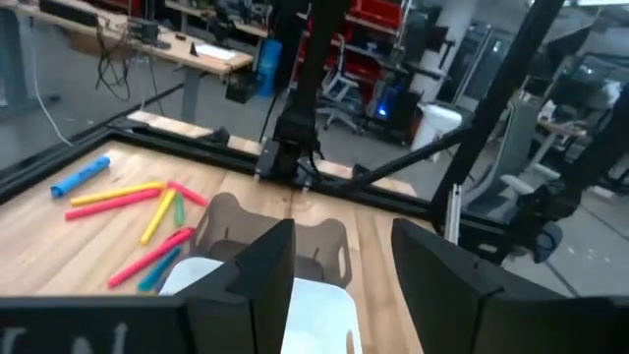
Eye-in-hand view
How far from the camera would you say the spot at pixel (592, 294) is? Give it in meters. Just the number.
2.30

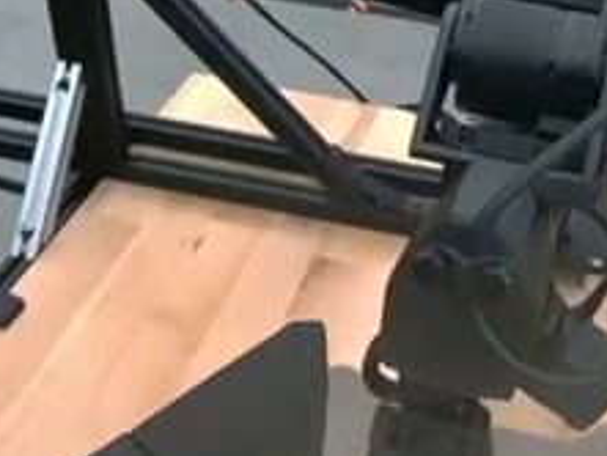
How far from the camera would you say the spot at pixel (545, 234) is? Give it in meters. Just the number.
0.34

